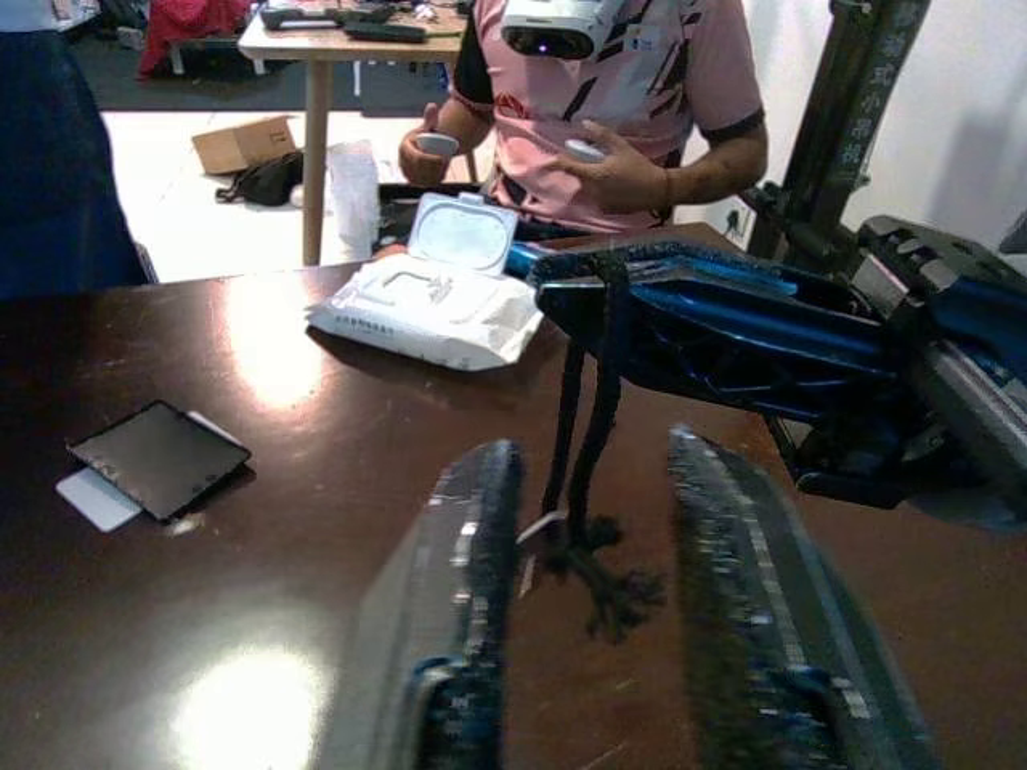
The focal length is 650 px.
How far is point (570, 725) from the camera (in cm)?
25.2
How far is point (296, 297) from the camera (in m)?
0.493
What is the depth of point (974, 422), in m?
0.127
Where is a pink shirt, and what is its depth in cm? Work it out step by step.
Pixel: (671, 71)
Edge pixels: (493, 115), (761, 115)
Apparent size = 761 − 493 = 268 px
Physical size ≈ 37.8 cm
Depth = focal length × physical size ÷ apparent size = 650 × 37.8 ÷ 268 = 91.7 cm
